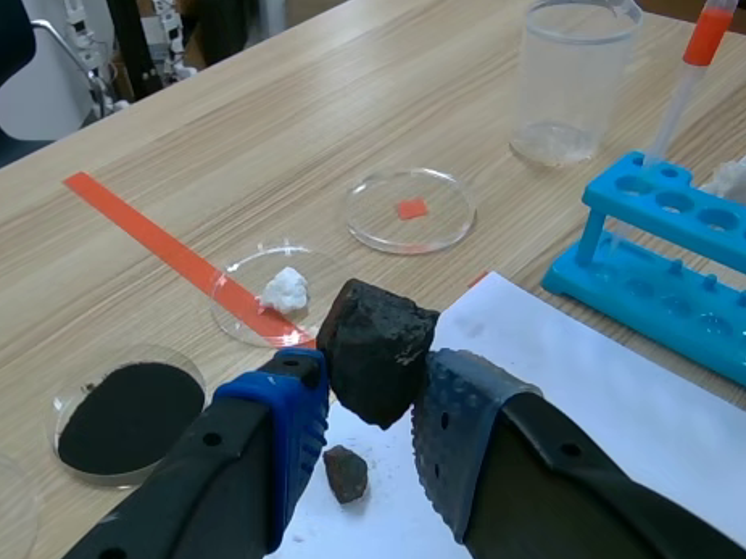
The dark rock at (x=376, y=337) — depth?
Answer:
5.3 inches
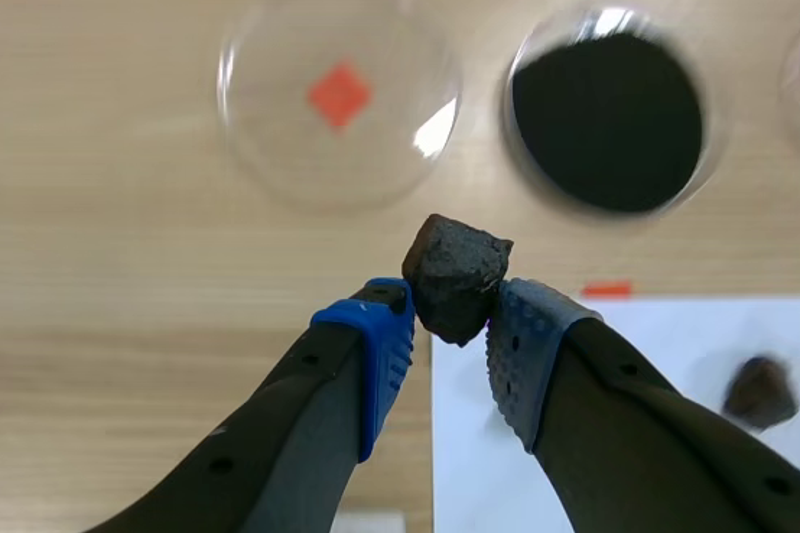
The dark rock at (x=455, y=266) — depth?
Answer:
5.4 inches
